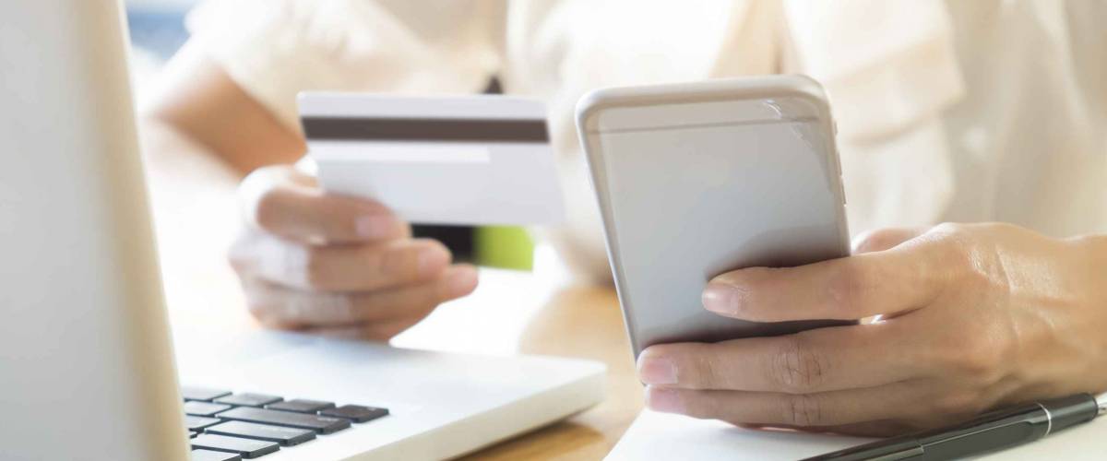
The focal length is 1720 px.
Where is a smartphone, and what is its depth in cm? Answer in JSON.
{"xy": [712, 195], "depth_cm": 43.8}
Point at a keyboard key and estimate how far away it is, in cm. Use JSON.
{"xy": [287, 419], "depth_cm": 48.9}
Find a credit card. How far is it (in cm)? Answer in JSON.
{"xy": [436, 156], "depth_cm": 60.2}
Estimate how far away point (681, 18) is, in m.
0.75
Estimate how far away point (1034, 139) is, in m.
0.65
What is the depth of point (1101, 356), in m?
0.49
